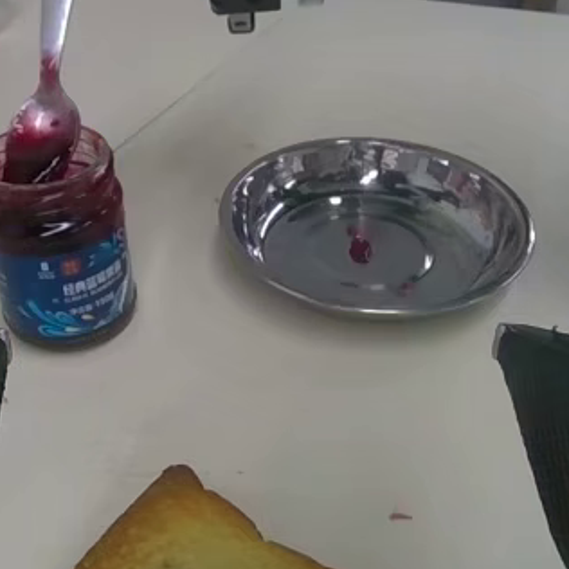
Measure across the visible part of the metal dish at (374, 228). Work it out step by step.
Actual span ≈ 13.8 cm
Edge pixels: (222, 228), (532, 228)
Span in pixels = 532 - 222 = 310 px
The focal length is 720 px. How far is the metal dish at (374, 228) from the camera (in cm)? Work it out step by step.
Distance = focal length * actual span / span in pixels = 720 * 13.8 / 310 = 32.1 cm
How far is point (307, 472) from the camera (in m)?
0.250
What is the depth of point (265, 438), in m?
0.263
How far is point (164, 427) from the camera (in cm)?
27.0
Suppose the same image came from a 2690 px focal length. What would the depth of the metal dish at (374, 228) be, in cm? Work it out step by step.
Distance = focal length * actual span / span in pixels = 2690 * 13.8 / 310 = 119.7 cm
